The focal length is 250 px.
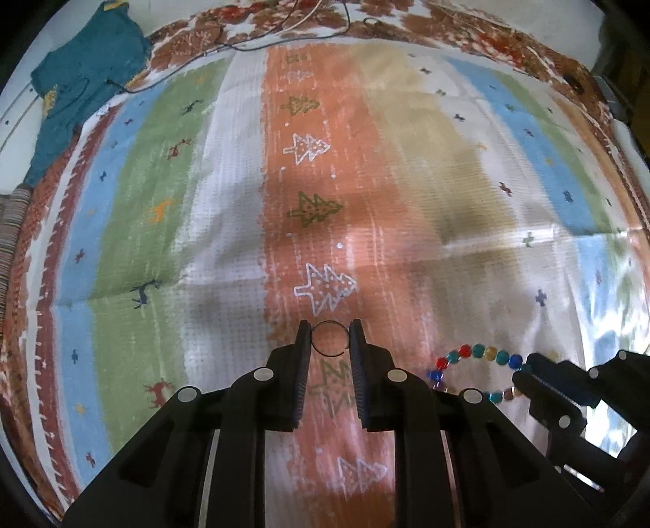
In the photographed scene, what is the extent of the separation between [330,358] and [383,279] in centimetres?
6.5

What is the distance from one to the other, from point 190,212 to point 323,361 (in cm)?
16.0

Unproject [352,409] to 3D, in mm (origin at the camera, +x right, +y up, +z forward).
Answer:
(14, -90, 141)

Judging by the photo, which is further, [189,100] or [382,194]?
[189,100]

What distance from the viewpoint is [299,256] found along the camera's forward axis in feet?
0.57

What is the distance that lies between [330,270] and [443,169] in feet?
0.47

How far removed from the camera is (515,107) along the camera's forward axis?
0.867 ft

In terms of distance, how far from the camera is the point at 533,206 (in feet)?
0.63

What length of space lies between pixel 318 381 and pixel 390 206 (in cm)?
13.9

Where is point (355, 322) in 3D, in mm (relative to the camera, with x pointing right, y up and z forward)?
(13, -26, 118)

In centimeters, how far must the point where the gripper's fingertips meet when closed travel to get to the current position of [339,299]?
4.0

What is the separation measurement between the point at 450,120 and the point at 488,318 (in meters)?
0.22

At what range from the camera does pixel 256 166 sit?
0.20m

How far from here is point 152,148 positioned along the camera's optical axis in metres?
0.22

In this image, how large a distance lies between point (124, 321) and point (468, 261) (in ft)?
0.94

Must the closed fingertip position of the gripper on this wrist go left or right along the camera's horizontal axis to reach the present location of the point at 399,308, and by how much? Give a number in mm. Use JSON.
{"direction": "right", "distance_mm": 48}

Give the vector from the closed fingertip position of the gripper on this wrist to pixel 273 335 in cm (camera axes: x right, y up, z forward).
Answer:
(-3.6, -0.9, 2.5)

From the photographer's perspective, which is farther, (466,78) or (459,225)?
(466,78)

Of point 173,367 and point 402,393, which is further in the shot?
point 173,367

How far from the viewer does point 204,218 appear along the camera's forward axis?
0.18m

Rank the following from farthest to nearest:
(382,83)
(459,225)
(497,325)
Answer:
(382,83), (459,225), (497,325)

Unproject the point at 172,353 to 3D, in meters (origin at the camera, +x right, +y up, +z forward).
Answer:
(-0.113, -0.062, 0.147)

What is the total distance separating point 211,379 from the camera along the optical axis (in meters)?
0.14

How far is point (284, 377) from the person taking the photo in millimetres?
73

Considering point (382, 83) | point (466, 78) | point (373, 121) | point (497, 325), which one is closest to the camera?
point (497, 325)

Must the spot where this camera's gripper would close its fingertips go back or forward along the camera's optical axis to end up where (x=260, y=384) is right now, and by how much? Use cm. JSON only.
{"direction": "back", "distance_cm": 6.4}

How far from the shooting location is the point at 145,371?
0.465 feet
